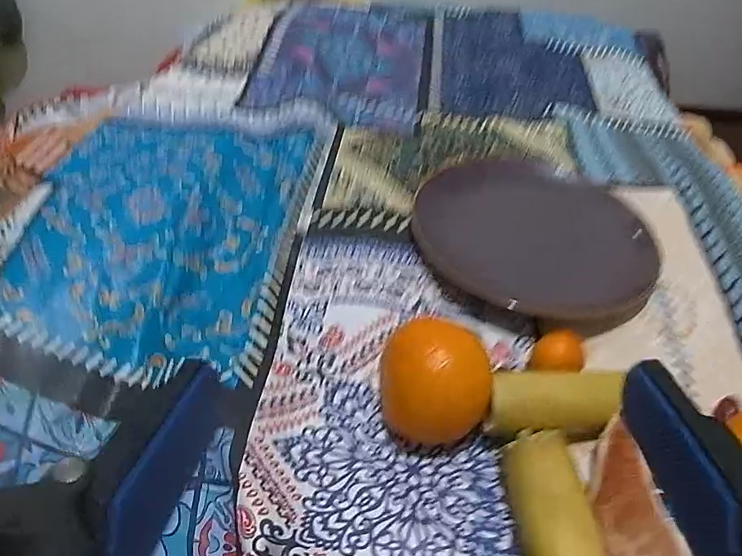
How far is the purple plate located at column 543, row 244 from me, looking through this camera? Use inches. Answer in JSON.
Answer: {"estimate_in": 14.7}
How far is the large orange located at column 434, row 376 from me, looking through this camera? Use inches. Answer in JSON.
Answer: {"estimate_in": 8.9}
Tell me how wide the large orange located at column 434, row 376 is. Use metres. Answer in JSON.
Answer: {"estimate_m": 0.054}
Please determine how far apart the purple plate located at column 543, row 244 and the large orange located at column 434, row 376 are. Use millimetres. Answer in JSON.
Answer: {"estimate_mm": 180}
